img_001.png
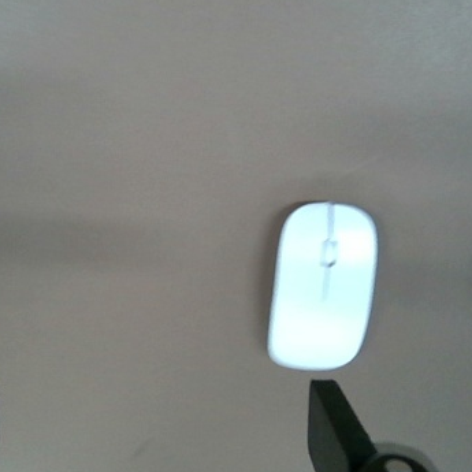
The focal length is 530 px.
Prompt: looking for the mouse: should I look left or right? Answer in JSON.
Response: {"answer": "right"}

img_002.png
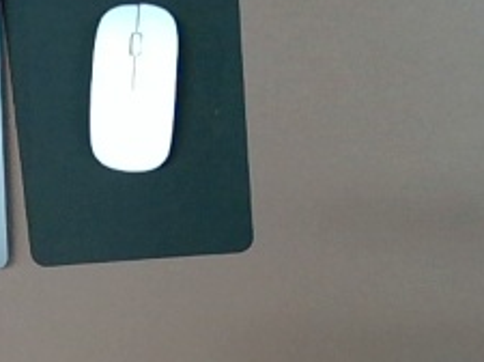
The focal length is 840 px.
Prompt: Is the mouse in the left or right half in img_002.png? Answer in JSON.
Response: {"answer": "left"}

